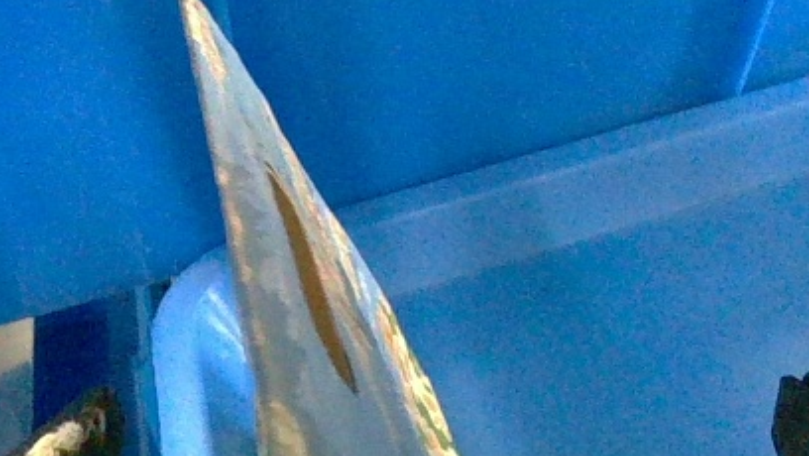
**How far is the fingertip position from the blue tray located at (607, 296)?**
Approx. 19.9 cm.

